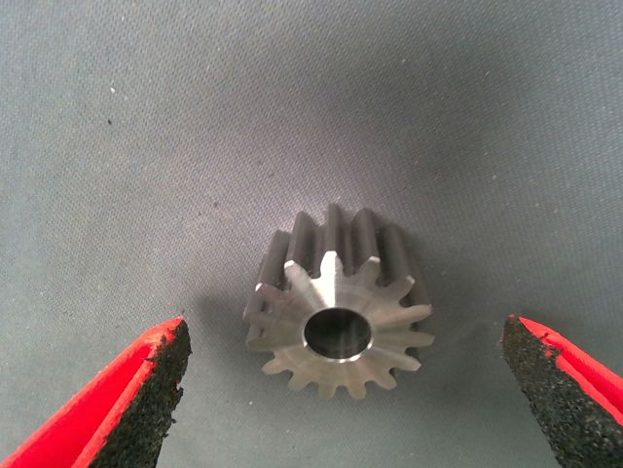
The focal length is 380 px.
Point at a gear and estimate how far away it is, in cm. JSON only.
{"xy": [338, 301], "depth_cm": 7.8}
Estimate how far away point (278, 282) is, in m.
0.079
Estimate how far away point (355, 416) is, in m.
0.130
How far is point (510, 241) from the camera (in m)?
0.096
